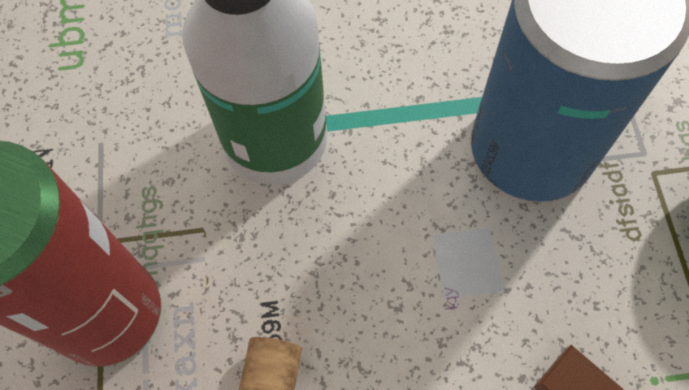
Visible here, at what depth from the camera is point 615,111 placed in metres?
0.275

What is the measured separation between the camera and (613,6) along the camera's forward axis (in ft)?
0.850

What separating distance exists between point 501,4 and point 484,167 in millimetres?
114

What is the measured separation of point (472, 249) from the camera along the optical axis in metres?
0.351

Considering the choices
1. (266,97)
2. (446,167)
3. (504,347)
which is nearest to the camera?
(266,97)

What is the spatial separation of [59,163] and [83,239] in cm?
15.0

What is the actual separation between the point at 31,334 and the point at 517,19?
8.58 inches

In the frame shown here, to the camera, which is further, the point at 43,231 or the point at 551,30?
the point at 551,30

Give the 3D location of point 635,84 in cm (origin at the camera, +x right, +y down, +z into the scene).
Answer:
(10.7, -4.1, 25.8)

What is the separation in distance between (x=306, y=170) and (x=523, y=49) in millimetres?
140

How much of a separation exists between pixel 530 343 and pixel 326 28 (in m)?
0.208

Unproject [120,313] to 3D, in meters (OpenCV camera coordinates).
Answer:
(-0.093, 0.049, 0.289)

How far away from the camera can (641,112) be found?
0.380m

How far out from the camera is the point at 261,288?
1.131 ft

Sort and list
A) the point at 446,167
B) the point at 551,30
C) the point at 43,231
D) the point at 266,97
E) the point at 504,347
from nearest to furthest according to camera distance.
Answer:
1. the point at 43,231
2. the point at 551,30
3. the point at 266,97
4. the point at 504,347
5. the point at 446,167

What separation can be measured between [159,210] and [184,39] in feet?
0.356

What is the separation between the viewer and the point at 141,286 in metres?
0.307

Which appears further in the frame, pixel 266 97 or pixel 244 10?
pixel 266 97

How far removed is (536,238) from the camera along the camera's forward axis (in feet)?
1.156

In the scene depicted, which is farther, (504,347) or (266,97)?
(504,347)

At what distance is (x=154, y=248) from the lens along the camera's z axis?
0.354m

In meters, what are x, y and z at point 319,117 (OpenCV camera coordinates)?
(-0.012, -0.038, 0.338)

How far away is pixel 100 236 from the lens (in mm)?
260
